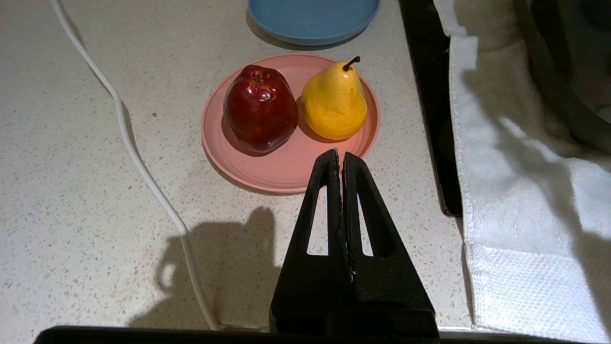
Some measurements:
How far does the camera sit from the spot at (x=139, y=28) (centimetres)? Looks like 46.5 centimetres.
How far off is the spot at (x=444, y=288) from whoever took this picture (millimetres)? Looks like 266 millimetres.
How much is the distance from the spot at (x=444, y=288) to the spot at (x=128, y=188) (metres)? Close to 0.327 metres.
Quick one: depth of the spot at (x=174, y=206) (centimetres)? About 31.8 centimetres from the camera.
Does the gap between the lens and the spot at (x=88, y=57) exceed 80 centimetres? nope
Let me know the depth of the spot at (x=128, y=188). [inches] 13.0 inches, roughly.
